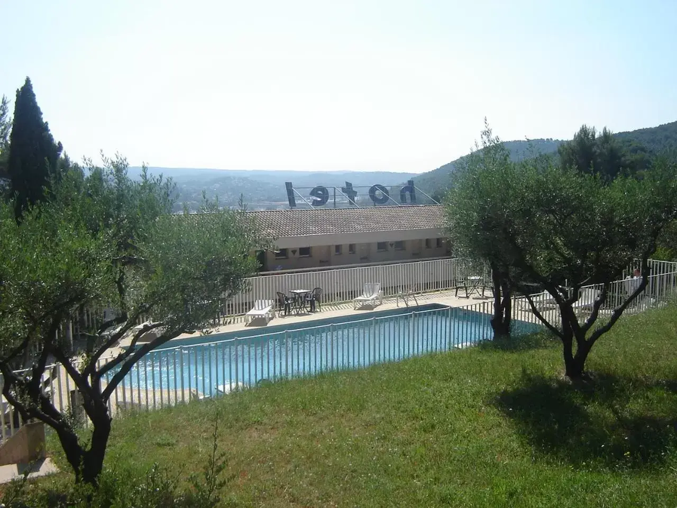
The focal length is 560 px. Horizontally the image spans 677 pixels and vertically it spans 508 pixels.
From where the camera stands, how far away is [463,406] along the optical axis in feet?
26.8

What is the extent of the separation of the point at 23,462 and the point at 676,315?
44.2ft

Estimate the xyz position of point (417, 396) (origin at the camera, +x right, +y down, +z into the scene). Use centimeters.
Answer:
(121, 218, 857)

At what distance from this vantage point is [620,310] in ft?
29.6

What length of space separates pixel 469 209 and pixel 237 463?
5168 mm

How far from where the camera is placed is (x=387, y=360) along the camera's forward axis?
1166cm

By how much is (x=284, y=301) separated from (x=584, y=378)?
33.2 ft

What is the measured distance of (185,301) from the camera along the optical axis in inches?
223

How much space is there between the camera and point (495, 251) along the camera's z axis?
871 centimetres

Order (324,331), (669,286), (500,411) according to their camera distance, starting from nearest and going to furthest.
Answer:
(500,411)
(324,331)
(669,286)

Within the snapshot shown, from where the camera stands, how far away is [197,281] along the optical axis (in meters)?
5.65

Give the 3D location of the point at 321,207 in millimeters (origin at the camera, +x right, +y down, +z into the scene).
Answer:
(-849, -2359, 28531)

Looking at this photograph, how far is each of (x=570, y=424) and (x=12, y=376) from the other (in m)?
6.60

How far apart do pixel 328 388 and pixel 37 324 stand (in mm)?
5241

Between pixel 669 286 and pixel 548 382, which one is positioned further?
pixel 669 286

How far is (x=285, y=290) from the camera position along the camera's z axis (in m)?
18.1

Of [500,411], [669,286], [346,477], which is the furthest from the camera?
[669,286]

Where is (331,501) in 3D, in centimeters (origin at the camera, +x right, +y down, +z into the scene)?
(-7, 251, 566)

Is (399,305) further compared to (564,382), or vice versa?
(399,305)

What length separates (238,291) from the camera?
6.11 metres

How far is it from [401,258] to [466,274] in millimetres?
12873

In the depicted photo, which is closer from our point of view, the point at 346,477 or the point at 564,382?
the point at 346,477

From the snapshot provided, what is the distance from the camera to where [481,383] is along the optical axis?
359 inches
